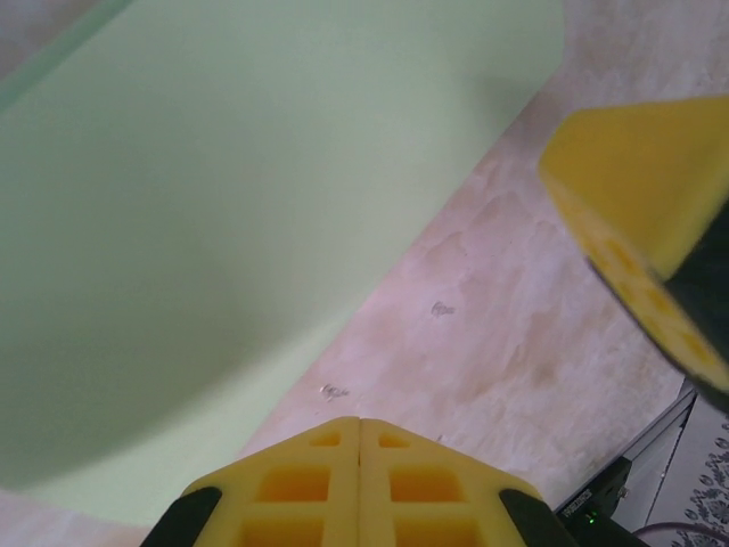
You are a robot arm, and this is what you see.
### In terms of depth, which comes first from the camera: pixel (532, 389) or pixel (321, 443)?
pixel (321, 443)

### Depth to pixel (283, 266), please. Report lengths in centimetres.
12.3 centimeters

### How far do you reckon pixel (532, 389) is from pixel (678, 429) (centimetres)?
44.9 centimeters

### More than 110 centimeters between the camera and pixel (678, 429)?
no

